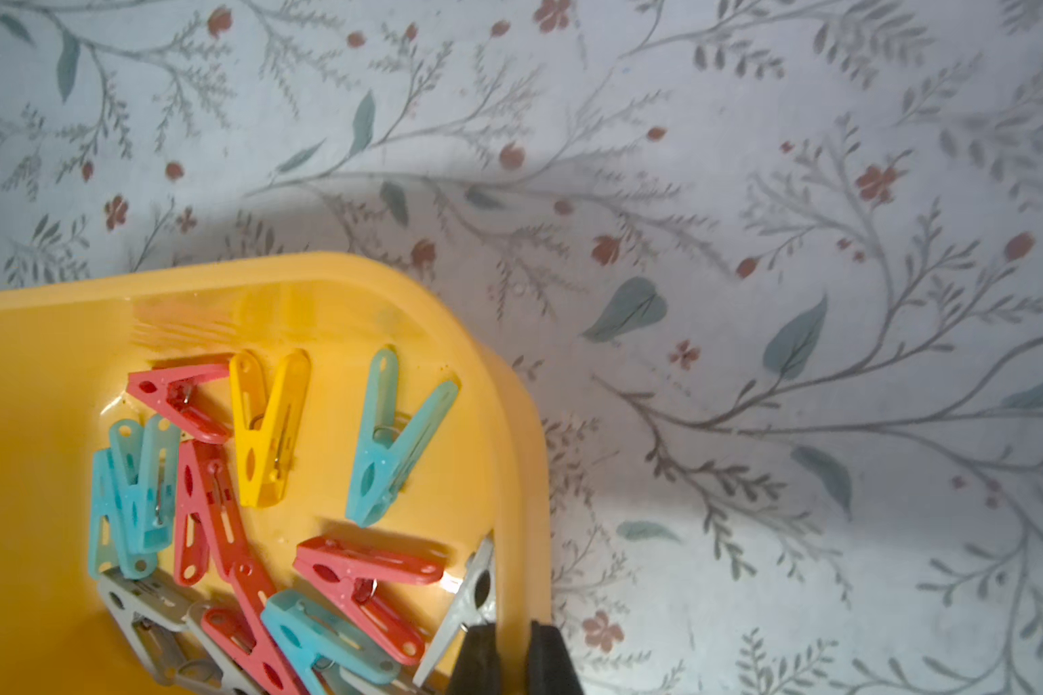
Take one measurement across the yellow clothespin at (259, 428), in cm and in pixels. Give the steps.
Real size ~ 2.4 cm
Opposite edges: (234, 429), (298, 428)
Apparent size = sqrt((298 - 234)**2 + (429 - 428)**2) = 64 px
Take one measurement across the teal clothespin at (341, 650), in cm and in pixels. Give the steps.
Real size ~ 2.8 cm
Opposite edges: (301, 679), (365, 635)
Apparent size = sqrt((365 - 301)**2 + (679 - 635)**2) = 78 px
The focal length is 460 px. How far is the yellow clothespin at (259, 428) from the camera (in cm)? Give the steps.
Depth = focal length * real size / apparent size = 460 * 2.4 / 64 = 17.2 cm
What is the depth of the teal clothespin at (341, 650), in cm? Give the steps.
Depth = focal length * real size / apparent size = 460 * 2.8 / 78 = 16.5 cm
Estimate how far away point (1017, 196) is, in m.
0.155
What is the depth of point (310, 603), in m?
0.176
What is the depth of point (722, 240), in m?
0.174
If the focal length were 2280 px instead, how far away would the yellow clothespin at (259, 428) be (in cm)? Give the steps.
Depth = focal length * real size / apparent size = 2280 * 2.4 / 64 = 85.5 cm
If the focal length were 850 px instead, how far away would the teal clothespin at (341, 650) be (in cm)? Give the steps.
Depth = focal length * real size / apparent size = 850 * 2.8 / 78 = 30.5 cm
